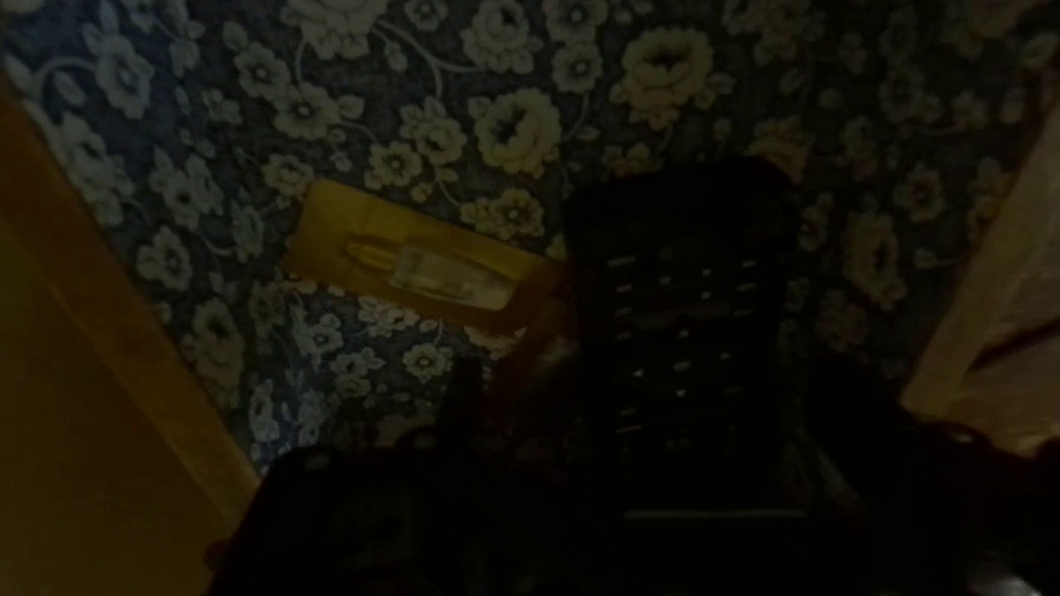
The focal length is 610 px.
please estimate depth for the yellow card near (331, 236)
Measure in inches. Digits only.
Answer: 6.0
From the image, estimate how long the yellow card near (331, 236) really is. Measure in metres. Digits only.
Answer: 0.069
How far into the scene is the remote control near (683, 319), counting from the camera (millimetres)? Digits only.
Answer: 159
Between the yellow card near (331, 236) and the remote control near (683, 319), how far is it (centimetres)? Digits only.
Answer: 9.3
